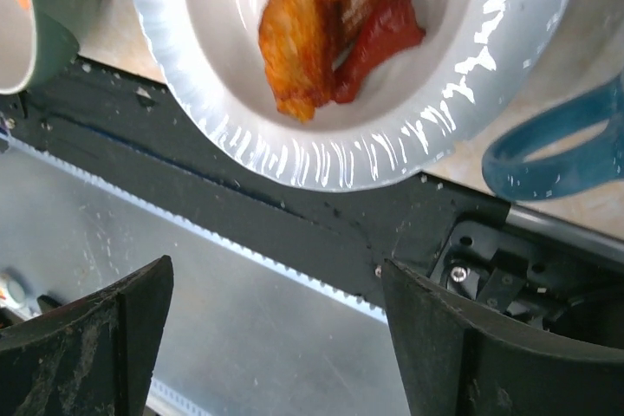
> Comparing the small bowl at x=6, y=39 with the plate at x=435, y=94, which one lies closer to the fingertips of the gripper?
The plate
> In terms of the image's left and right, which way does the blue mug handle go to reach the small bowl at x=6, y=39?
Left
> hey, quick one: if someone slid the small bowl at x=6, y=39 over to the blue mug handle, would it be getting closer to the camera or farther from it?
Closer
> As seen in the frame, should the blue mug handle be carried up or down to reach the small bowl at x=6, y=39?
Up
